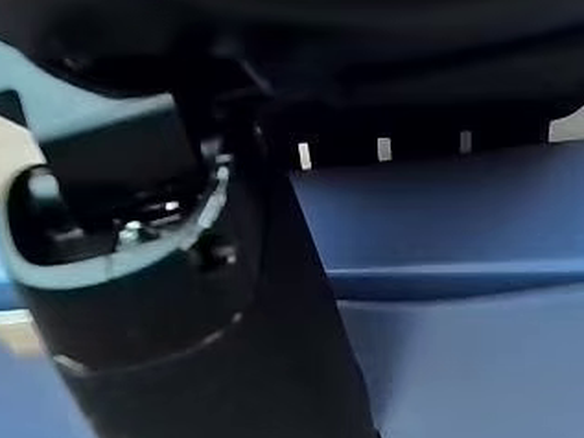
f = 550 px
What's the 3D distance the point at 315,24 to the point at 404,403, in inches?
It comes to 2.6 inches.

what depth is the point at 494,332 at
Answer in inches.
The point at 494,332 sits about 3.3 inches away.

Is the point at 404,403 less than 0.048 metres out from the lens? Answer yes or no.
no

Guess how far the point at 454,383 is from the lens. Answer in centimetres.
It's about 9.0 centimetres away.

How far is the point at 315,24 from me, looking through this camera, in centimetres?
Roughly 5.4 centimetres from the viewpoint.

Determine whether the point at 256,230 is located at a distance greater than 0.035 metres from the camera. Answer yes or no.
yes

